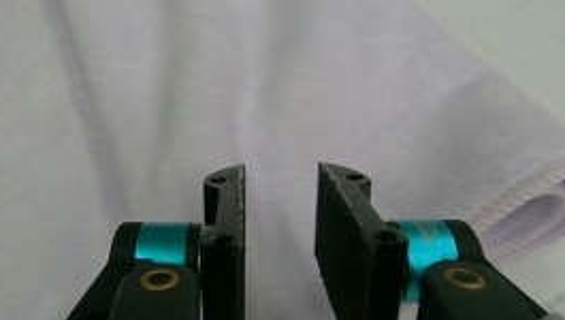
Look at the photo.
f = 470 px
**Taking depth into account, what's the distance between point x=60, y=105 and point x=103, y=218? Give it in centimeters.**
6.8

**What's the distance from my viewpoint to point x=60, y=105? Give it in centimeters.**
20.2

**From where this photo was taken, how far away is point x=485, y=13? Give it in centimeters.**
21.4

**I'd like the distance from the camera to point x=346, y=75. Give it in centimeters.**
19.3

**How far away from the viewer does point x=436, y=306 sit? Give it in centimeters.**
6.6

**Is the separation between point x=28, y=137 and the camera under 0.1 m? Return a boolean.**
false

